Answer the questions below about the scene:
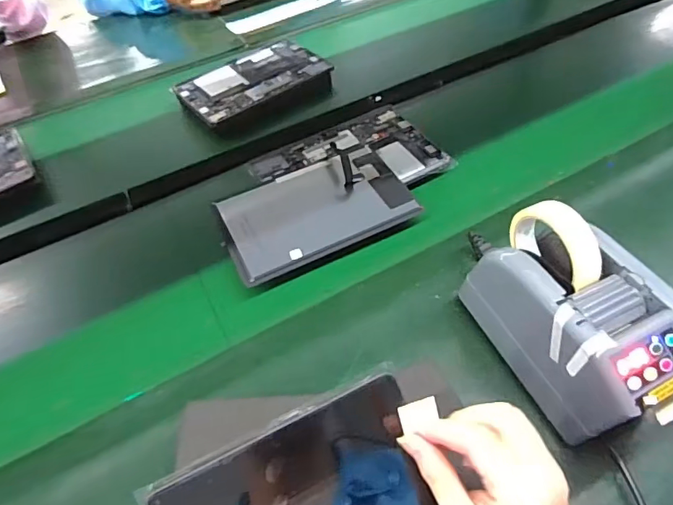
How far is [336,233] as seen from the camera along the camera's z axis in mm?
622

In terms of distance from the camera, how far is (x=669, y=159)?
2.193 feet

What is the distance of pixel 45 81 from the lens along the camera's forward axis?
1172mm

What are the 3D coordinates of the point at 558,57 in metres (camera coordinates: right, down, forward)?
(0.684, -0.600, 1.457)

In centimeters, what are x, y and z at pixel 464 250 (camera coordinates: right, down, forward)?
(16.3, -0.3, 61.0)

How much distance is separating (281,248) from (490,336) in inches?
10.74

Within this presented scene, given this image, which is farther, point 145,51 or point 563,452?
point 145,51

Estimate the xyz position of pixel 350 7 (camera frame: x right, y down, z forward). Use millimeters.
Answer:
(34, -571, 1131)

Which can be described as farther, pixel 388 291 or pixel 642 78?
pixel 642 78

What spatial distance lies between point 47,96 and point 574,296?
1.241 meters

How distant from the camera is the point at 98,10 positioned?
1178 mm

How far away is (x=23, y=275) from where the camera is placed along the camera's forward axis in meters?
0.678

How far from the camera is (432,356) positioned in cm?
54.3

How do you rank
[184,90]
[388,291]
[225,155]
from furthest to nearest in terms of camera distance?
[184,90] > [225,155] > [388,291]

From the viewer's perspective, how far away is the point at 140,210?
74.4cm

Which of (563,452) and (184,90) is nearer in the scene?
(563,452)

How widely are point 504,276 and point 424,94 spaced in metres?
0.505

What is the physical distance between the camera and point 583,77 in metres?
1.456

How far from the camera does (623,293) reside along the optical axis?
0.420 m

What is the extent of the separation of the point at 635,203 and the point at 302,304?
18.04 inches

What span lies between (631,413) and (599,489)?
0.120 meters

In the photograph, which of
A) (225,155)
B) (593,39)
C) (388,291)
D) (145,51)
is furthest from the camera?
(593,39)

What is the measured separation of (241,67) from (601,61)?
1.113 m
